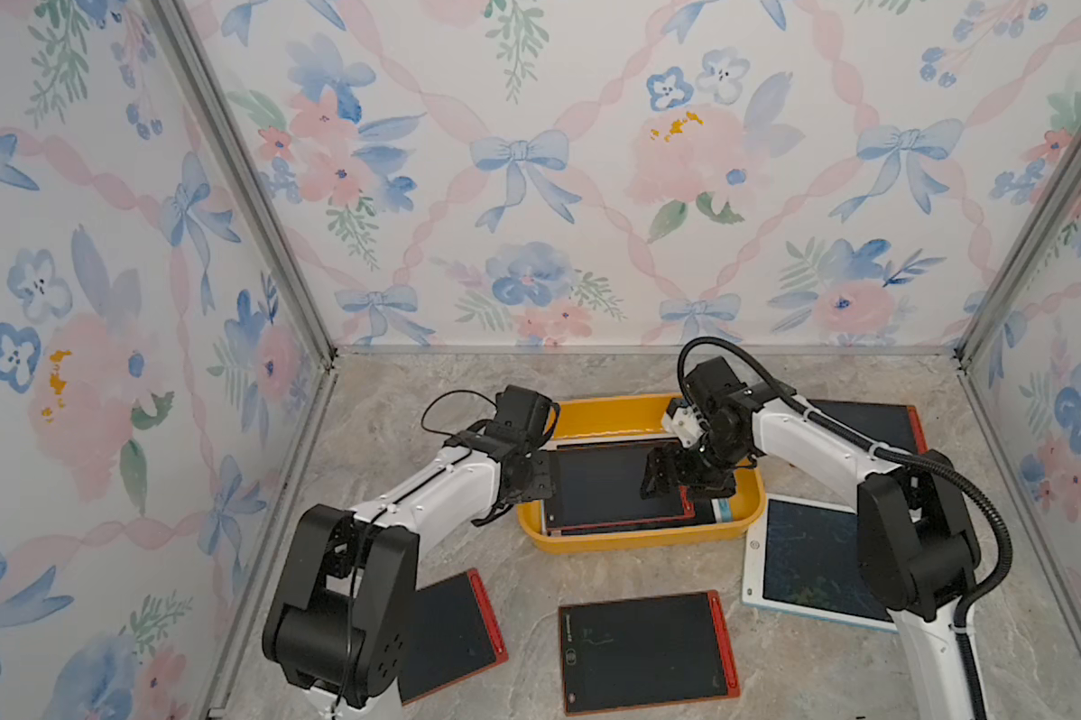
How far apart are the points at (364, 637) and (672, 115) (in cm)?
78.7
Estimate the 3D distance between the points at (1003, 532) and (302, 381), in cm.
111.5
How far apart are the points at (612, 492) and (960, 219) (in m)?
0.695
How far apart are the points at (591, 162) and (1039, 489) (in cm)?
87.3
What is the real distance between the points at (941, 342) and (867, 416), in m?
0.265
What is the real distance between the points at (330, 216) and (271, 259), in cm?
12.0
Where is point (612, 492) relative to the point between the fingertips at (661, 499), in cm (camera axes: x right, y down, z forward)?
-7.3, -0.7, 3.4
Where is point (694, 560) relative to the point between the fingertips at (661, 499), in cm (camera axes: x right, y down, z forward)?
4.4, 8.4, -3.1
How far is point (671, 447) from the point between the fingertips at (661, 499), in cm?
11.1
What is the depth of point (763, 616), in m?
0.919
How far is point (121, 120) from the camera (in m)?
0.764
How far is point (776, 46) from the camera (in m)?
0.868
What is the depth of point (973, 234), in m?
1.080
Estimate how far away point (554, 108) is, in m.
0.933
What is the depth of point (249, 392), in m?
1.034
